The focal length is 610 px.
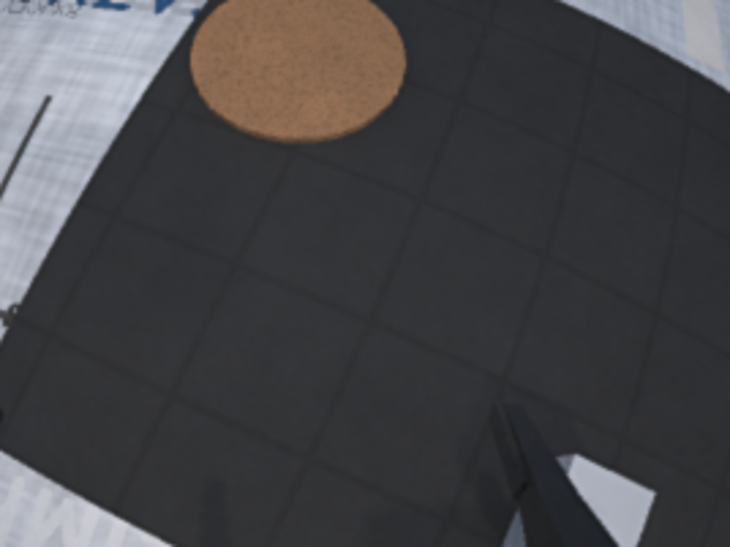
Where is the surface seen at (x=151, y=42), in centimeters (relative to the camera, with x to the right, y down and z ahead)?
(-9.7, -11.4, 26.7)

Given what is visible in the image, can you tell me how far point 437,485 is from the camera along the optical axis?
0.210 metres

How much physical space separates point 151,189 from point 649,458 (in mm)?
230

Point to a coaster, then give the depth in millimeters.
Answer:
(298, 61), 263 millimeters

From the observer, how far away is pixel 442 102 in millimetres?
267

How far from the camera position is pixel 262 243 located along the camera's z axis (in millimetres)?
235

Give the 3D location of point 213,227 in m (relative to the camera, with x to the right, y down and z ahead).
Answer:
(-0.059, -0.019, 0.236)

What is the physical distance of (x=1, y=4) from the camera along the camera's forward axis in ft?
0.899

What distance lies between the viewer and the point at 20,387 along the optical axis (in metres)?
0.206

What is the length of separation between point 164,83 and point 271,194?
7.7cm

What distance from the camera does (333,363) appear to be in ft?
0.727

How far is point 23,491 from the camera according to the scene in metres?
0.192

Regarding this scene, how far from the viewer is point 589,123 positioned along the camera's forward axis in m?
0.273
